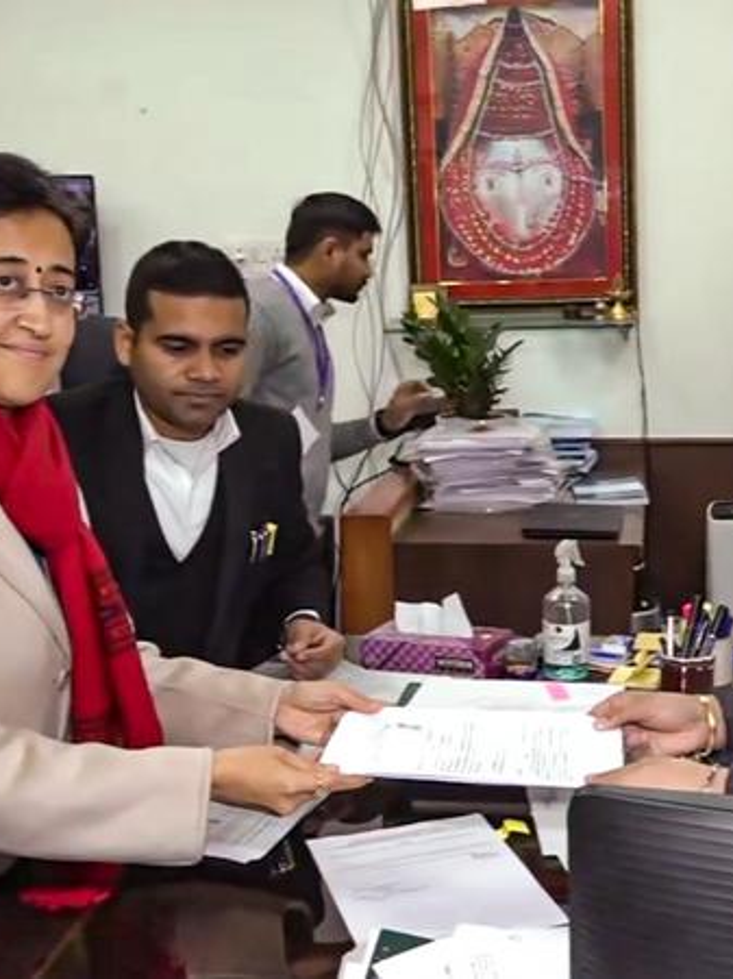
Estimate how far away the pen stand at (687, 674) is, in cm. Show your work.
Opposite edges: (659, 675), (714, 675)
Actual span ≈ 7.8 cm
Span in the image = 714 - 659 = 55 px
Focal length ≈ 1250 px
Depth = focal length × actual span / span in the image = 1250 × 7.8 / 55 = 177.3 cm
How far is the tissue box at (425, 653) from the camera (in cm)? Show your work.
Opposite edges: (356, 647), (502, 652)
Actual span ≈ 21.4 cm
Span in the image = √((502 - 356)² + (652 - 647)²) = 146 px
Depth = focal length × actual span / span in the image = 1250 × 21.4 / 146 = 183.2 cm
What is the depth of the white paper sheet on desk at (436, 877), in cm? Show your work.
Opposite edges: (307, 842), (565, 924)
Actual span ≈ 26.9 cm
Span in the image = √((565 - 307)² + (924 - 842)²) = 271 px
Depth = focal length × actual span / span in the image = 1250 × 26.9 / 271 = 124.1 cm
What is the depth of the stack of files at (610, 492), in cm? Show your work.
Opposite edges: (570, 490), (647, 490)
Actual span ≈ 21.3 cm
Span in the image = 647 - 570 = 77 px
Depth = focal length × actual span / span in the image = 1250 × 21.3 / 77 = 345.8 cm
